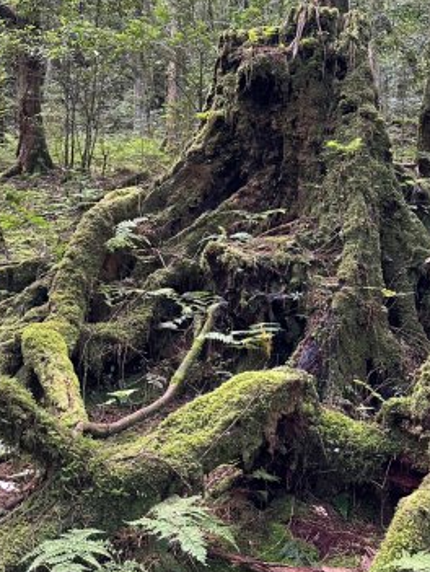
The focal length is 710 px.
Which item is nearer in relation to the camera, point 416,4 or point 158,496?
point 158,496

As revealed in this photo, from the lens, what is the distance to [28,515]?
292 centimetres

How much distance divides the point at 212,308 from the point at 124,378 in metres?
0.79

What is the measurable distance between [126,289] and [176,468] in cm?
226

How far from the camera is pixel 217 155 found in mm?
6026

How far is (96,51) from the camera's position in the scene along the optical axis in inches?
420

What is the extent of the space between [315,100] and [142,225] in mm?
1721

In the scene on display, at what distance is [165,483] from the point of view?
3.02 m

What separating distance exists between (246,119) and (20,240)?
3.25 meters

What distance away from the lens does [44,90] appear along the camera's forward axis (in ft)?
46.3

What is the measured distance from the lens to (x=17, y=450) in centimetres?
295

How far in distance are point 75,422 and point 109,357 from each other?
1355 millimetres

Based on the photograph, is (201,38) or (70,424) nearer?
(70,424)

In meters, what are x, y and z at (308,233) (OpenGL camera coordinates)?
(0.66, 0.37, -5.02)

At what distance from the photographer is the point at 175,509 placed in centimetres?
279

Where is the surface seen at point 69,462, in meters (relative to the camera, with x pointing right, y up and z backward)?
(-0.59, -0.70, -2.93)

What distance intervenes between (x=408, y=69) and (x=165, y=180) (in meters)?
9.97

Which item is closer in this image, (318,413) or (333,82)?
(318,413)

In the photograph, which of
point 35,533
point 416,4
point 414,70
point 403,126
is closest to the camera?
point 35,533

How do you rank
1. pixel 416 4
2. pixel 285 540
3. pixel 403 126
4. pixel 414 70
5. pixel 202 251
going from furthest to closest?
1. pixel 403 126
2. pixel 414 70
3. pixel 416 4
4. pixel 202 251
5. pixel 285 540

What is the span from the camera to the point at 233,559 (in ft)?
10.4

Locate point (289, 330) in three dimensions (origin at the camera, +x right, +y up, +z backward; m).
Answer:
(0.47, -0.27, -4.60)

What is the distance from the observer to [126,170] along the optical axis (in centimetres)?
1206
